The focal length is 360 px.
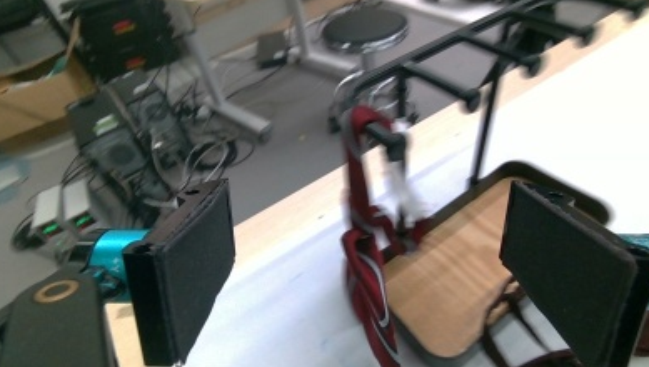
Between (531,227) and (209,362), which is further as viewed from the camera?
(209,362)

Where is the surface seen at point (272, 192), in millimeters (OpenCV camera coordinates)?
(-196, 35, 1381)

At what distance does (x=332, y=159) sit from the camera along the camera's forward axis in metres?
1.445

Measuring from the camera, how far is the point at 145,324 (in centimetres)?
6.8

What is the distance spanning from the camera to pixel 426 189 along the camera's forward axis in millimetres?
383

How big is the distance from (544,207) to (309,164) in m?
1.376

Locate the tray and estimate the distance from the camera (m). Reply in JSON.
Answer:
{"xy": [447, 284], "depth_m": 0.292}

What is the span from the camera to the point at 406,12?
231.4 cm

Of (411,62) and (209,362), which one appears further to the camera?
(209,362)

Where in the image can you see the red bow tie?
[362,234]

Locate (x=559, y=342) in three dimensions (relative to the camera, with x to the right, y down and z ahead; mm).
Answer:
(169, 114, 254)

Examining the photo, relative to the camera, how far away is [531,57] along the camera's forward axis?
0.180 meters

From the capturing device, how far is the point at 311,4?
2407 mm

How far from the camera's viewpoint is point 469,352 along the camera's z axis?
0.799 ft

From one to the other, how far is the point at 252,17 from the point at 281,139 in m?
0.619

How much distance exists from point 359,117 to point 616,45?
0.557 meters

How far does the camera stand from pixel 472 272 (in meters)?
0.295

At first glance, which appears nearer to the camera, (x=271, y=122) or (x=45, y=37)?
(x=271, y=122)

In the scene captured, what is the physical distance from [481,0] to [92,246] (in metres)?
2.516
